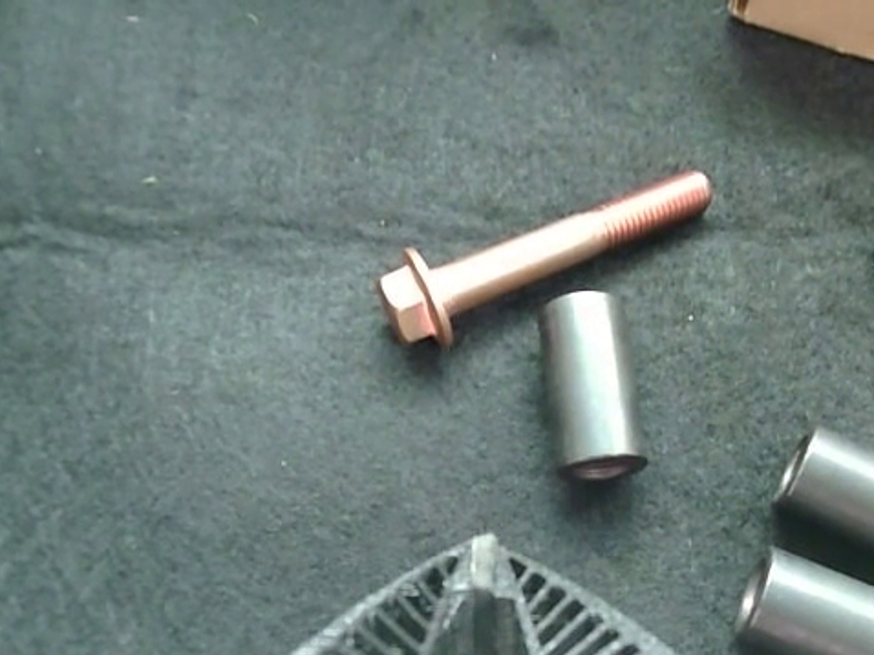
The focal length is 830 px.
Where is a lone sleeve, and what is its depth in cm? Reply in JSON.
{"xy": [595, 385], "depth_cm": 15.1}
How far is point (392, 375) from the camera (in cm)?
15.5
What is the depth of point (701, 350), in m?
0.17
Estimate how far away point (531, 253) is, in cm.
16.1
